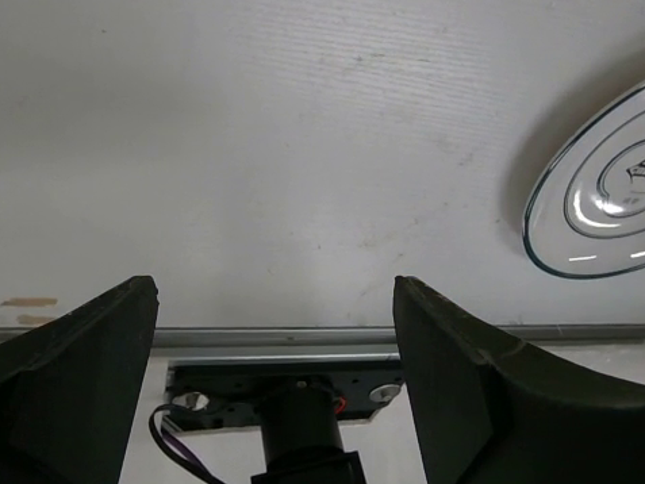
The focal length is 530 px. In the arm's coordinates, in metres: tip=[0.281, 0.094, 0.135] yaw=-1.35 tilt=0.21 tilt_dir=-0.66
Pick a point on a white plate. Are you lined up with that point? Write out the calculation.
White plate: at (641, 181)
Where the gripper would land: (232, 81)
Offset right in the image ≈ 0.252 m
Offset up in the image ≈ -0.093 m
Image right, in the arm's axes = (cos(yaw), sin(yaw)) = (cos(-1.35), sin(-1.35)) = (0.219, -0.976)
Image up, in the arm's axes = (-sin(yaw), cos(yaw)) = (0.976, 0.219)
Move = offset right * image right + offset up * image up = 0.252 * (0.219, -0.976) + (-0.093) * (0.976, 0.219) = (-0.036, -0.266) m
New position = tip + move = (0.281, 0.094) + (-0.036, -0.266) = (0.245, -0.172) m
Distance to move = sqrt((-0.036)^2 + (-0.266)^2) = 0.268 m
Lined up (within 0.02 m)? 0.268 >= 0.02, so no
